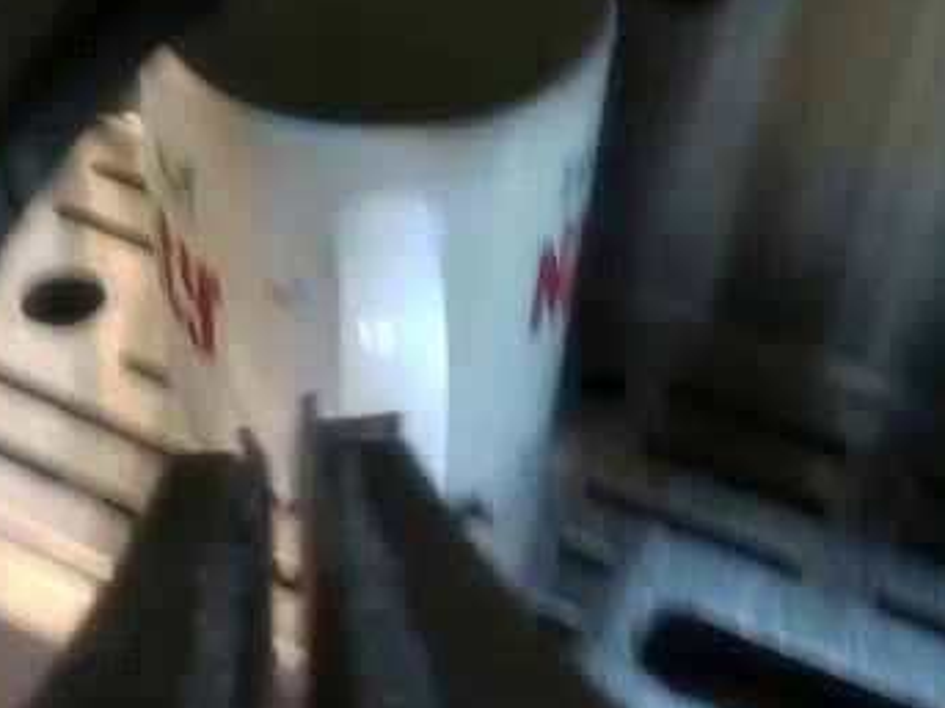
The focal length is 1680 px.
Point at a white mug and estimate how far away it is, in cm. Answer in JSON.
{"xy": [373, 230], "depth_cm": 25.8}
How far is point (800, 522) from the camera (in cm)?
32.0
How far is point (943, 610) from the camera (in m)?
0.304
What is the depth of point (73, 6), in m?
0.215
